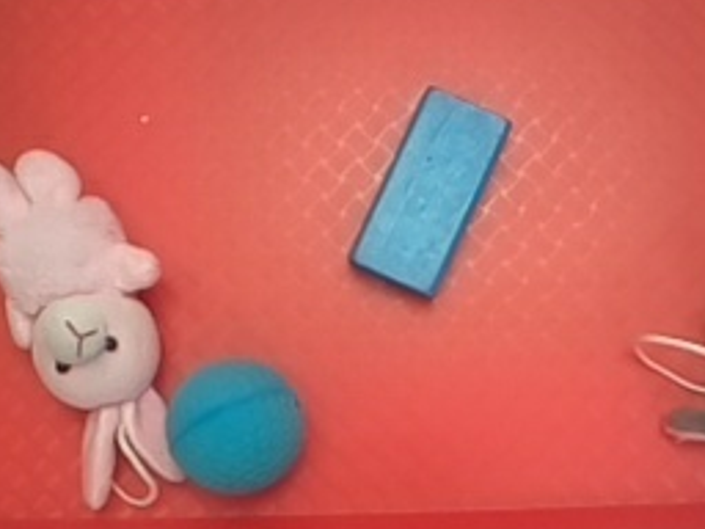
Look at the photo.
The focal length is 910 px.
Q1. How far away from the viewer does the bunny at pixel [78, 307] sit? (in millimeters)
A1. Somewhere near 266mm.

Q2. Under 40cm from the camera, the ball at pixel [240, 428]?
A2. Yes.

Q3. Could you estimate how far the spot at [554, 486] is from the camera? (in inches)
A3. Depth: 11in.

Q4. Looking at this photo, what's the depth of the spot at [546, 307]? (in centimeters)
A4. Somewhere near 29cm.

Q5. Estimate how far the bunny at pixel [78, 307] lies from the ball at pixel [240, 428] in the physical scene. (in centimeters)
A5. approx 6cm

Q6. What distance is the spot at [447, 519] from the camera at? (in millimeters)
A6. 276mm.

